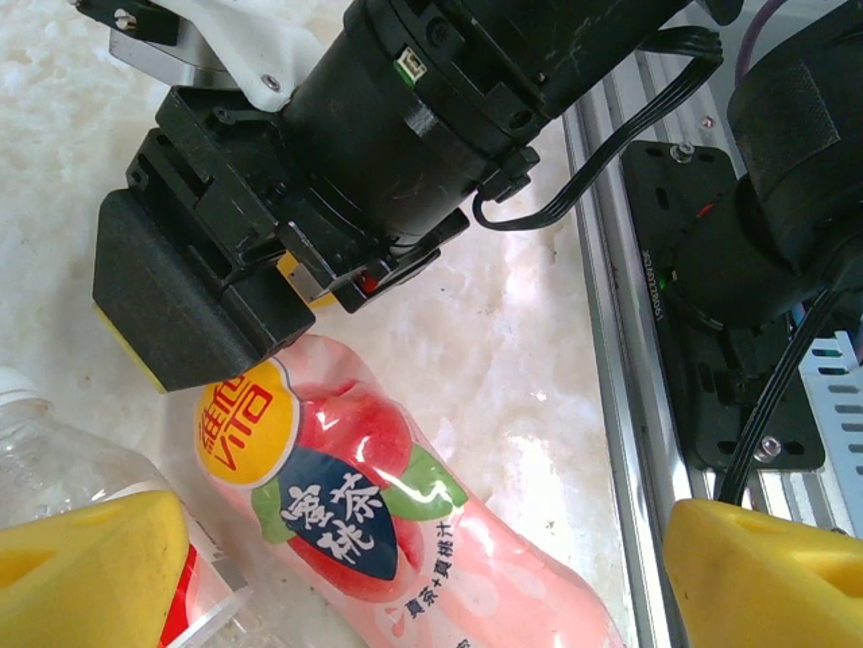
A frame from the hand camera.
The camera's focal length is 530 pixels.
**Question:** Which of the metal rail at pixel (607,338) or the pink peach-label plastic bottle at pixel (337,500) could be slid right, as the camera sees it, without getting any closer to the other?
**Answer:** The metal rail.

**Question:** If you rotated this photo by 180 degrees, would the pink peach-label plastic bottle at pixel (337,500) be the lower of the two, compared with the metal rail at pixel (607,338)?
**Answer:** No.

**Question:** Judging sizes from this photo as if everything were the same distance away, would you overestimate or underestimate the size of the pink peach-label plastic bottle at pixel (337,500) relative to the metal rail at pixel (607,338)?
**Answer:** Overestimate.

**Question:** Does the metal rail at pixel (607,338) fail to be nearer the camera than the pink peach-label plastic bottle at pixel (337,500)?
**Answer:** Yes.

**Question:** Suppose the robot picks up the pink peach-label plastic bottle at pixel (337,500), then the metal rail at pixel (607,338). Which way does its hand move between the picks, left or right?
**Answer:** Right.

